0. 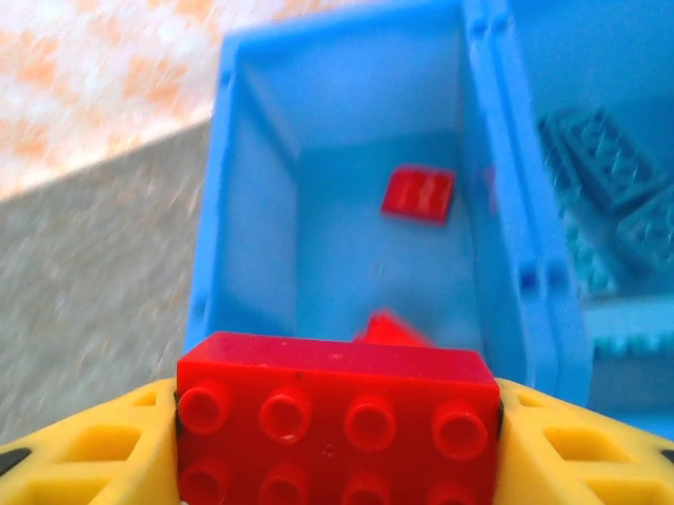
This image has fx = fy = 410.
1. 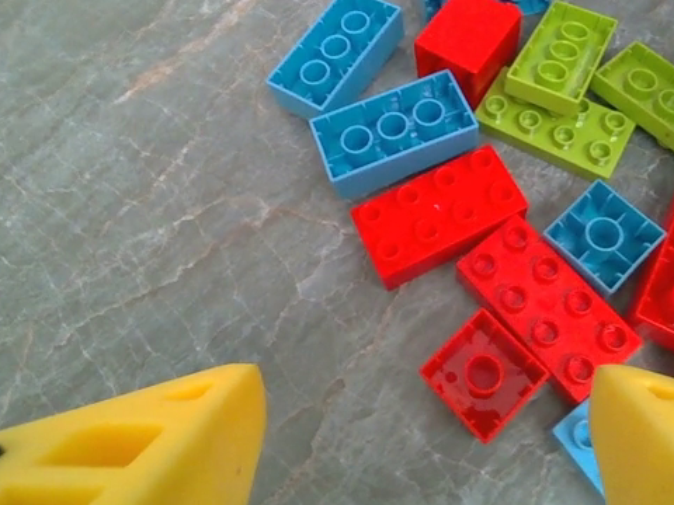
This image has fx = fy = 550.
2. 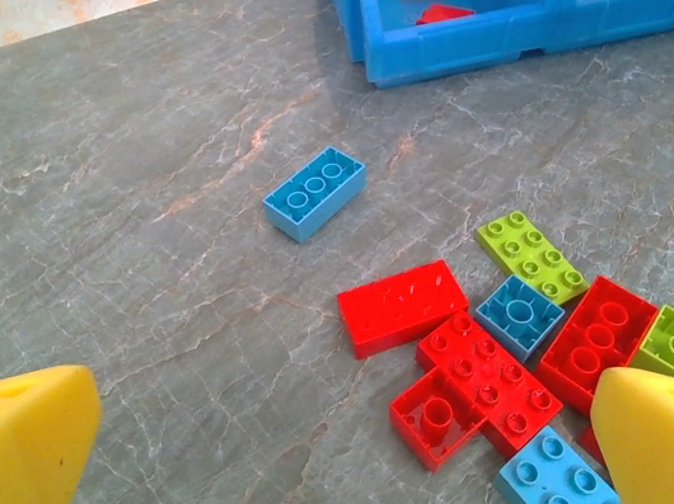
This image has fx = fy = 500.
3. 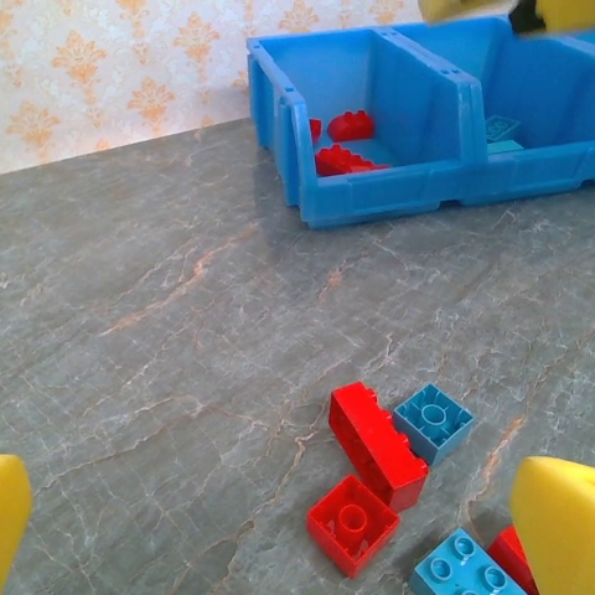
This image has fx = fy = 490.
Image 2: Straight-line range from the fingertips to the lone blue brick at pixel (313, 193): twenty-two centimetres.
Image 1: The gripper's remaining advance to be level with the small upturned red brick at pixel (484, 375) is seven centimetres.
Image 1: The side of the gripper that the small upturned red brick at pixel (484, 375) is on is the right.
